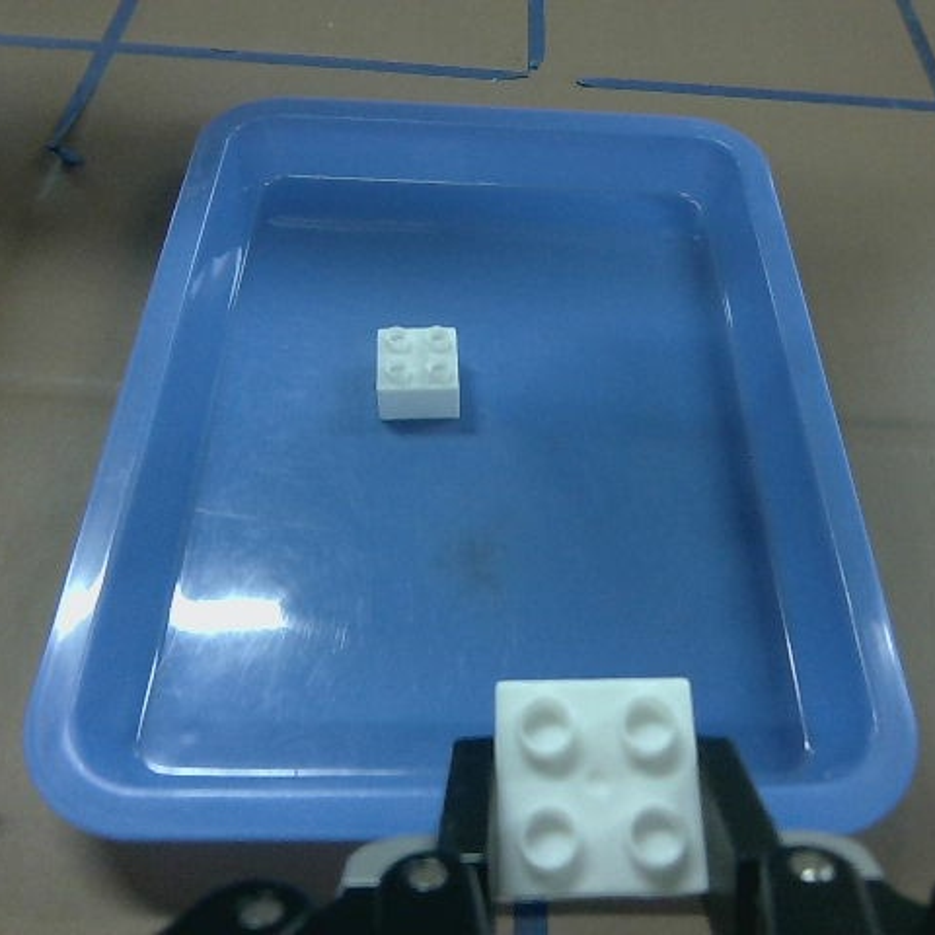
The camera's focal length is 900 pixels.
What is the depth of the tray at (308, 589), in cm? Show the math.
Physical size ~ 26.5 cm
Edge pixels: (100, 469), (848, 469)
Size in pixels = 848 - 100 = 748 px
Distance from the camera = focal length * physical size / size in pixels = 900 * 26.5 / 748 = 31.9 cm
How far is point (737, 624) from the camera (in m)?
0.323
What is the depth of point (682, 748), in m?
0.137
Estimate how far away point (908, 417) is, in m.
0.388
